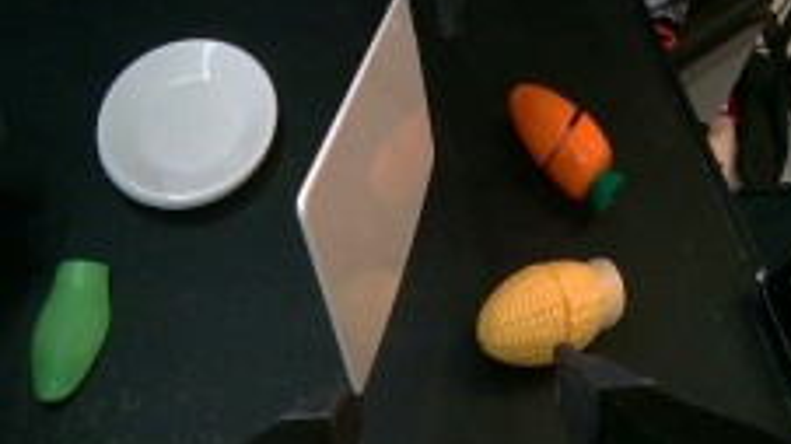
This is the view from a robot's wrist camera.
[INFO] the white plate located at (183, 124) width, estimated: 10cm.
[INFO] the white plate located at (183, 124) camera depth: 33cm.
